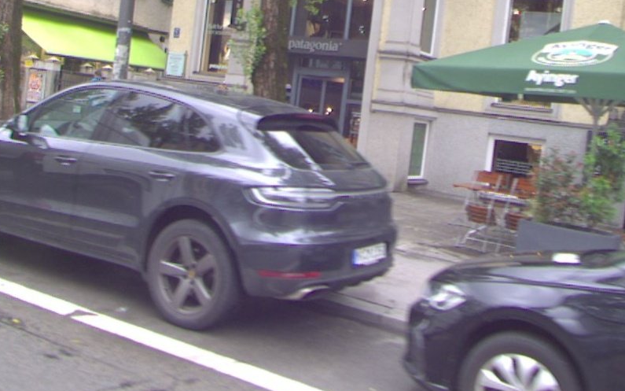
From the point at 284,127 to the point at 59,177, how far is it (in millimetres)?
1829

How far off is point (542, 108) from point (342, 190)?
11064mm

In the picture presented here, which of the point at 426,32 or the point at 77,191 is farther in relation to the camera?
the point at 426,32

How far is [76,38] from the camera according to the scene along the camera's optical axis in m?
26.6

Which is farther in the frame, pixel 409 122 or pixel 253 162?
pixel 409 122

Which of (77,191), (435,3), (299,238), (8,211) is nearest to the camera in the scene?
(299,238)

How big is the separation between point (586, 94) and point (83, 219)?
17.5ft

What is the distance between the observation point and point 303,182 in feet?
17.2

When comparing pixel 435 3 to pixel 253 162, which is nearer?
pixel 253 162

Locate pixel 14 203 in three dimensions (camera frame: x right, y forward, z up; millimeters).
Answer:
(-2380, 6249, -56)

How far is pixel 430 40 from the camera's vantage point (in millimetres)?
16499

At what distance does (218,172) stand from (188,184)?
9.2 inches

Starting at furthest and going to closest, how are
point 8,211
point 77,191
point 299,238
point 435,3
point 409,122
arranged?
point 435,3 → point 409,122 → point 8,211 → point 77,191 → point 299,238

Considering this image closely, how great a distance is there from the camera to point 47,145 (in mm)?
6065

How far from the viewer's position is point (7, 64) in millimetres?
14347

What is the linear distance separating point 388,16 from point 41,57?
12.9 meters

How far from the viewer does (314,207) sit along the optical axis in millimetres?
5156

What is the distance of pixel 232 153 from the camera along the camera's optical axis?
5392 millimetres

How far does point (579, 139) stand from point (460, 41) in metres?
3.20

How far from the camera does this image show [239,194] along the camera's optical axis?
5165 millimetres

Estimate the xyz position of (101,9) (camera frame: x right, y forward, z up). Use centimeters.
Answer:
(-815, 2957, 692)

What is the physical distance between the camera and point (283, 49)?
10980mm

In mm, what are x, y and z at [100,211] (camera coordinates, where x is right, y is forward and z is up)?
(-1596, 5867, -110)
